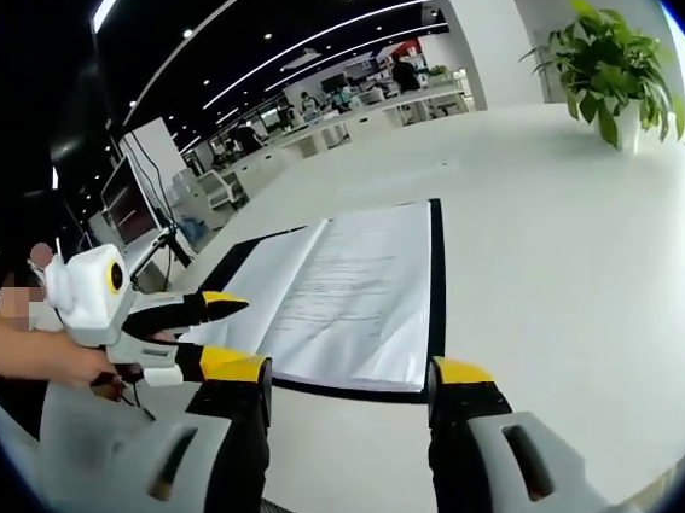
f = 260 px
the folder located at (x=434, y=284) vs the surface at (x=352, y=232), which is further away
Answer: the surface at (x=352, y=232)
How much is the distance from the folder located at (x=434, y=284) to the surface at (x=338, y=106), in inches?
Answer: 232.3 inches
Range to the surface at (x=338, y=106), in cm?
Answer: 506.6 centimetres
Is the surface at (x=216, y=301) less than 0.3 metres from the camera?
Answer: yep
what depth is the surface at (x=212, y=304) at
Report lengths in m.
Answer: 0.228 metres
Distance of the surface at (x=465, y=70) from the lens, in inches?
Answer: 81.1 inches
